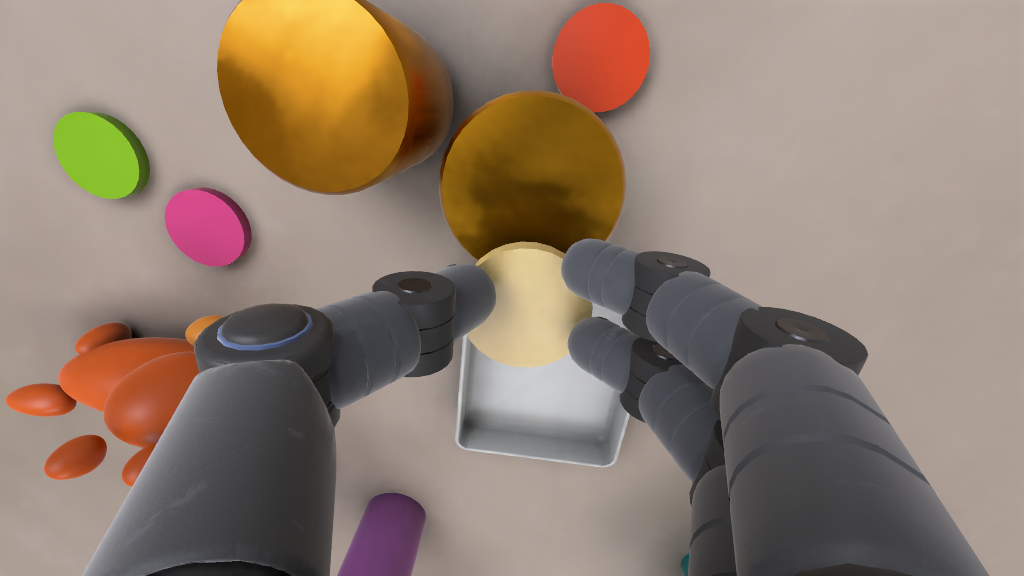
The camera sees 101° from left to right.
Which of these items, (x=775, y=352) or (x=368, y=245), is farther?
(x=368, y=245)

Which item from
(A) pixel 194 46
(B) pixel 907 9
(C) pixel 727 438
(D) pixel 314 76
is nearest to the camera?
(C) pixel 727 438

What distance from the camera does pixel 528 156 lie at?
0.564 feet

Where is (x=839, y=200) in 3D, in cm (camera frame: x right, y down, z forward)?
(20.0, -5.3, 25.7)

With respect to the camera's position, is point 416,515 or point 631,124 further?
point 416,515

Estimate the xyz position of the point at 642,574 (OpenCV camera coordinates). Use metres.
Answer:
(0.124, 0.273, 0.402)

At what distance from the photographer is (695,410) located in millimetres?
113

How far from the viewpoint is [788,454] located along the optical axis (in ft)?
0.189

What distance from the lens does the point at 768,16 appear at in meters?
0.222

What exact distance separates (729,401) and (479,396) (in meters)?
0.263

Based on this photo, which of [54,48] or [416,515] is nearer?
[54,48]

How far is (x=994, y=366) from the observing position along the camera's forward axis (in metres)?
0.296

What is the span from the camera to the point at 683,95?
239 mm

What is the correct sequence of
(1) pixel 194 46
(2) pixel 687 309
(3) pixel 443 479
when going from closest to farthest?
1. (2) pixel 687 309
2. (1) pixel 194 46
3. (3) pixel 443 479

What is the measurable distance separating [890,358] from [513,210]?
0.302 meters

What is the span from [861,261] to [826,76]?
0.119m

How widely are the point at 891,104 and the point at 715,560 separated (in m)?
0.281

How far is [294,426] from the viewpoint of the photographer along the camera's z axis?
7.1 cm

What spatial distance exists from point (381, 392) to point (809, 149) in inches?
13.10

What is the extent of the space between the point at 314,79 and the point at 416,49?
0.153ft

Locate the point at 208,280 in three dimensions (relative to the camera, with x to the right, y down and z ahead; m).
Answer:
(-0.217, -0.005, 0.301)

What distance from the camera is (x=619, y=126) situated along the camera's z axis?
24.7cm

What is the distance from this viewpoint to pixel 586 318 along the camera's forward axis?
0.158m
